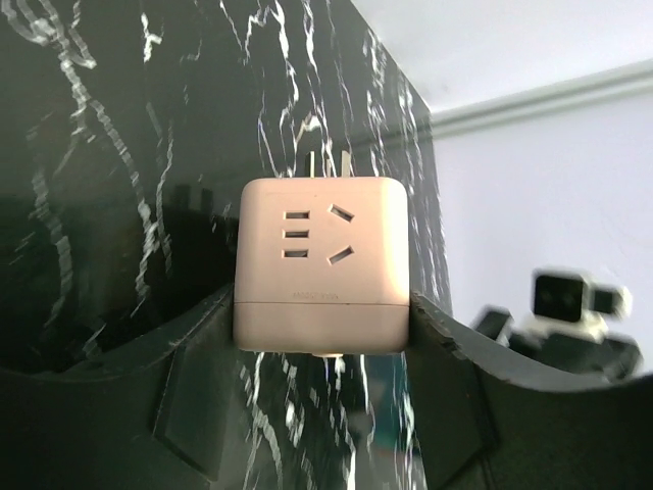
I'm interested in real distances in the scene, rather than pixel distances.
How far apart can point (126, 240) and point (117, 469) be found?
0.231 ft

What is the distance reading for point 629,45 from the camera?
448 mm

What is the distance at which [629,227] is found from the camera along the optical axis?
52.3cm

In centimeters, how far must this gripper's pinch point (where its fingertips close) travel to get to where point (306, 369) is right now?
6.9

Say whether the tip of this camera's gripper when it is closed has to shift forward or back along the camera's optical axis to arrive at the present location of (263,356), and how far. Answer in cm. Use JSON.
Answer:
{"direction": "forward", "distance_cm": 2.3}

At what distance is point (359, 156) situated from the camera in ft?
1.002

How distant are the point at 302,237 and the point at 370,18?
313 mm

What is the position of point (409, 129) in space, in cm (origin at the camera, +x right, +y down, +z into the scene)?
(9.6, -14.1, 46.9)

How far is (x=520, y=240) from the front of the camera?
580 mm

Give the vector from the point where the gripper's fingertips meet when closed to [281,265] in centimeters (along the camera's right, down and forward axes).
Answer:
(-1.3, -1.4, -2.3)

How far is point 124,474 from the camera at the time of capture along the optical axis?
6.9cm

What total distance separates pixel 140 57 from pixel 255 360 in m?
0.121

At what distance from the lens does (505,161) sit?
588 millimetres

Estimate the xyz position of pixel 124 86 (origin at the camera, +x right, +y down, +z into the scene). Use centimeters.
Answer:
(-6.4, -5.1, 12.4)

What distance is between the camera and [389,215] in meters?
0.129

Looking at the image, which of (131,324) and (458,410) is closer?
(458,410)

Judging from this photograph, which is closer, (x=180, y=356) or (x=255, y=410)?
(x=180, y=356)

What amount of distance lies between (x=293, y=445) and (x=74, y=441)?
0.479ft

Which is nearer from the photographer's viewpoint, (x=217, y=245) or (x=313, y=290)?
(x=313, y=290)

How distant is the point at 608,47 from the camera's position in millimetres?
450

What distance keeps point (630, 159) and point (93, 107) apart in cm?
62.5

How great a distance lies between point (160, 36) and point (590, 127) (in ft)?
1.923

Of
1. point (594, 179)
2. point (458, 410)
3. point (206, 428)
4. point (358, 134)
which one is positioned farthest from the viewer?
point (594, 179)

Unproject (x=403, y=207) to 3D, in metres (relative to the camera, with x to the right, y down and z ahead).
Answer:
(0.025, -0.014, 0.134)

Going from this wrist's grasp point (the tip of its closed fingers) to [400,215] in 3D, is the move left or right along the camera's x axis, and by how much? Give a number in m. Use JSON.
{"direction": "right", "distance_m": 0.026}

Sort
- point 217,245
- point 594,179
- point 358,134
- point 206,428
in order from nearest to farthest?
point 206,428 → point 217,245 → point 358,134 → point 594,179

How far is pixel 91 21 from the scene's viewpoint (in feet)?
0.381
